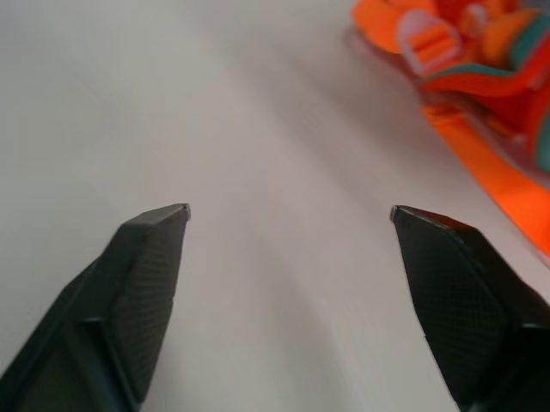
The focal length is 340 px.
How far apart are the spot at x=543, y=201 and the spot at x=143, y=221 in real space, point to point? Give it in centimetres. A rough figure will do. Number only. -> 23
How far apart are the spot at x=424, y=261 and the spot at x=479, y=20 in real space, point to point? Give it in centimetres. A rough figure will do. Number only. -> 21
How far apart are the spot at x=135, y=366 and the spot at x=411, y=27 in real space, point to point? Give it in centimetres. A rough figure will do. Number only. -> 27
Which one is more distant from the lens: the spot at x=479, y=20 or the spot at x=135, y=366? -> spot at x=479, y=20
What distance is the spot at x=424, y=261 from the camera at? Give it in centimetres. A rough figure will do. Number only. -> 8
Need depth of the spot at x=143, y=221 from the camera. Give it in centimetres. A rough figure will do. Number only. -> 8
